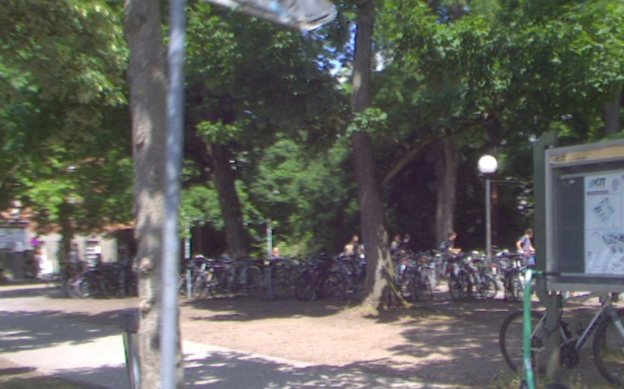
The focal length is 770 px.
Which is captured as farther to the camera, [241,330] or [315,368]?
[241,330]

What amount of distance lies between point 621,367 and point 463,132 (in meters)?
6.69

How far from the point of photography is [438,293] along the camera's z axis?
21717 millimetres

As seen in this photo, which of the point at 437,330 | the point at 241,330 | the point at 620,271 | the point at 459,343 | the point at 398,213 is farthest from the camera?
the point at 398,213

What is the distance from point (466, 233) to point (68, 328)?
27.5 meters

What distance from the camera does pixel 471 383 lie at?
24.5ft

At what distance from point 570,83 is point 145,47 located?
9.58 metres

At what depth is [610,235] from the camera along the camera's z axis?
638 centimetres

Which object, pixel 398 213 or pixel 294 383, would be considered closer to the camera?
pixel 294 383

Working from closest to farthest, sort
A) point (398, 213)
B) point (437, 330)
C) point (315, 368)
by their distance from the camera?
point (315, 368) < point (437, 330) < point (398, 213)

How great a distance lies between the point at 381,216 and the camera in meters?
14.2

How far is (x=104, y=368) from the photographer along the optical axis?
944 centimetres

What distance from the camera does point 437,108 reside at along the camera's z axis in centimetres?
1376

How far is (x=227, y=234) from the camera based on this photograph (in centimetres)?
4793

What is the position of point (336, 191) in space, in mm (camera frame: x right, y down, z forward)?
(1139, -124, 34396)

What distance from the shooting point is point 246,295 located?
21.6 meters

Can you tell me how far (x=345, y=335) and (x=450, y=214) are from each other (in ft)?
63.6

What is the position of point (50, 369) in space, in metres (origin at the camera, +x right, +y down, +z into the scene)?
(-3.19, 2.07, 9.60)

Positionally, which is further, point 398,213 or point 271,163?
point 271,163

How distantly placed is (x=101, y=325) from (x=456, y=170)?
1844cm

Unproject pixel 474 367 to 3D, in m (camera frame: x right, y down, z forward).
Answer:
(1.83, 1.87, 8.48)

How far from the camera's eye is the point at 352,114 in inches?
559

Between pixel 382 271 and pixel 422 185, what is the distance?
66.9 ft
